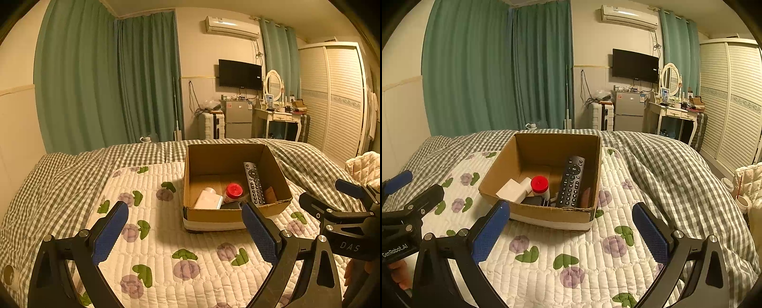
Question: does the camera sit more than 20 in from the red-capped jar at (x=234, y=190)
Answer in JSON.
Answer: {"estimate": false}

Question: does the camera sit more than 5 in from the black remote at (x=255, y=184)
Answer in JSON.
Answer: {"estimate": true}

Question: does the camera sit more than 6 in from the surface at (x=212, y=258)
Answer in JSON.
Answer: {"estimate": true}

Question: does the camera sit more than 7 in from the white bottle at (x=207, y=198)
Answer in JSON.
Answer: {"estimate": true}

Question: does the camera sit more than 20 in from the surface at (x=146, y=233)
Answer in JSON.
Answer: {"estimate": false}

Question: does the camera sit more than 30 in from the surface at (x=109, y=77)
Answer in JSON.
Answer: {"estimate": true}

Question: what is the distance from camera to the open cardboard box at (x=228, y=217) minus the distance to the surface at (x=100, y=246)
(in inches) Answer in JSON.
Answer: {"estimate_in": 7.1}

